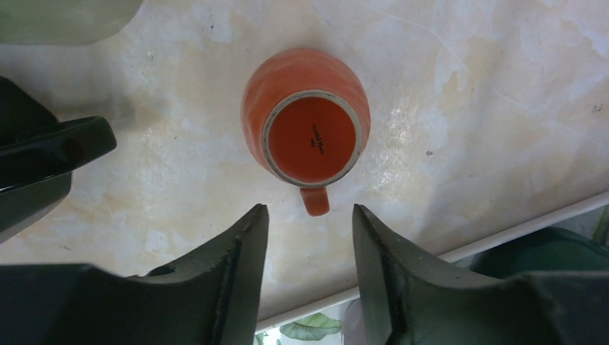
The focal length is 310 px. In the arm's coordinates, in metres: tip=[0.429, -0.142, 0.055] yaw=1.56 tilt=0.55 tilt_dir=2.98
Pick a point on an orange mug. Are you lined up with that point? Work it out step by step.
Orange mug: pixel (305, 111)
Going straight down, the gripper lands at: (309, 210)
Error right in the picture ≈ -0.004 m
Error up in the picture ≈ 0.051 m
Picture right, in the arm's axes = (cos(yaw), sin(yaw)) = (cos(1.56), sin(1.56)) = (0.011, 1.000)
Picture up, in the arm's axes = (-sin(yaw), cos(yaw)) = (-1.000, 0.011)
Move = error right · picture right + error up · picture up = -0.004 · (0.011, 1.000) + 0.051 · (-1.000, 0.011) = (-0.051, -0.003) m
Goal = tip + move = (0.429, -0.142) + (-0.051, -0.003) = (0.378, -0.145) m
Distance to move = √((-0.051)² + (-0.003)²) = 0.051 m
Lined up (within 0.02 m)? 0.051 ≥ 0.02, so no
